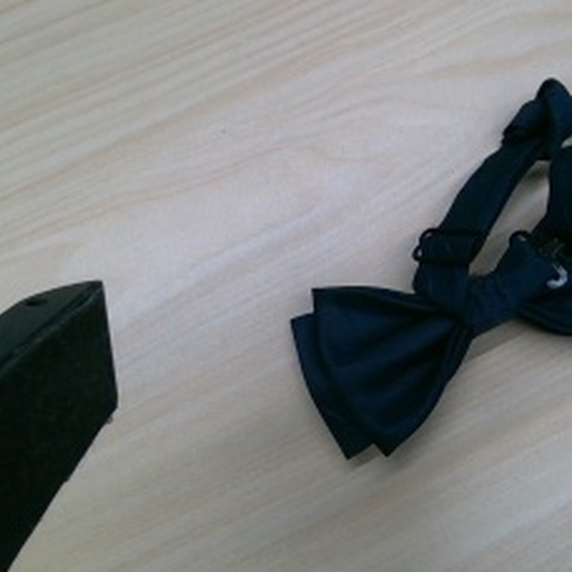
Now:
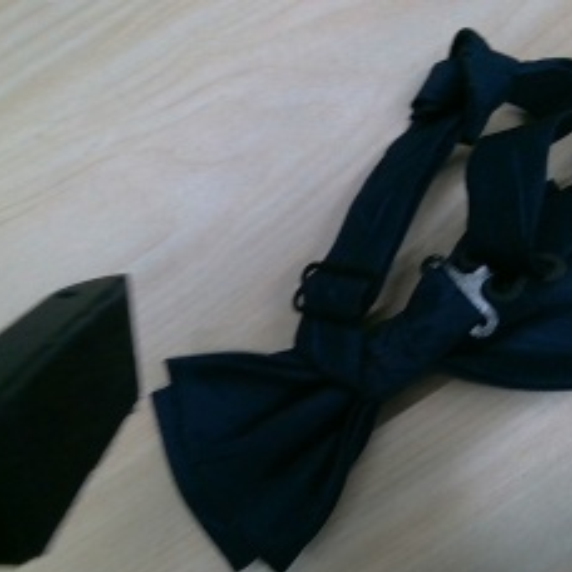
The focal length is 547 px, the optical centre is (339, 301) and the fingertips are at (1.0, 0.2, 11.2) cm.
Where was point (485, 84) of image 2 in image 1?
[562, 116]
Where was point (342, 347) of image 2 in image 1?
[453, 284]
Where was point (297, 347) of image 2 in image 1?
[414, 286]
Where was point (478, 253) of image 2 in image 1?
[554, 231]
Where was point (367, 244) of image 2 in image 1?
[473, 216]
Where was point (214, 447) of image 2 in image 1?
[343, 356]
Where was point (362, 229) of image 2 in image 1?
[468, 207]
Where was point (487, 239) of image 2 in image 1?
[563, 217]
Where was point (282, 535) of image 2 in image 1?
[391, 426]
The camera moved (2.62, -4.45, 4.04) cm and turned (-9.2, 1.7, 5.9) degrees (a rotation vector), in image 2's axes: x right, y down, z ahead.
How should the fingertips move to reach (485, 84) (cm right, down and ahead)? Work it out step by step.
Same point in image 1: (562, 116)
Lens distortion: small
Corrected for the turn = (562, 116) rotated by (9.2, -1.7, -5.9) degrees = (533, -9)
Shift in y = -9 - 84 = -93 px
Pixels from centre = -9 - 301 = -310 px
Depth = (focal length * move down - pixels from centre * move ahead) / shift = (547 * (-4.45) - (-310) * 4.04) / (-93) = (-2434.15 - (-1252.4)) / (-93) = -1181.75 / (-93) = 12.7 cm
Right of the camera = (x - centre x) * depth / focal length = (485 - 339) * 12.7 / 547 = 3.4 cm
Down from the camera = (y - centre y) * depth / focal length = (84 - 301) * 12.7 / 547 = -5.0 cm
From the fingertips = (right, down, depth) - fingertips = (3.4, -5.0, 12.7) - (1.0, 0.2, 11.2) = (2.4, -5.2, 1.5) cm
Between the fingers? no
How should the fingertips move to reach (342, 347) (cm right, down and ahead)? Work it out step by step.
Same point in image 1: (453, 284)
Lens distortion: small
Corrected for the turn = (453, 284) rotated by (9.2, -1.7, -5.9) degrees = (431, 184)
Shift in y = 184 - 347 = -163 px
Pixels from centre = 184 - 301 = -117 px
Depth = (focal length * move down - pixels from centre * move ahead) / shift = (547 * (-4.45) - (-117) * 4.04) / (-163) = (-2434.15 - (-472.68)) / (-163) = -1961.47 / (-163) = 12.0 cm
Right of the camera = (x - centre x) * depth / focal length = (342 - 339) * 12.0 / 547 = 0.1 cm
Down from the camera = (y - centre y) * depth / focal length = (347 - 301) * 12.0 / 547 = 1.0 cm
From the fingertips = (right, down, depth) - fingertips = (0.1, 1.0, 12.0) - (1.0, 0.2, 11.2) = (-0.9, 0.8, 0.8) cm
Between the fingers? maybe
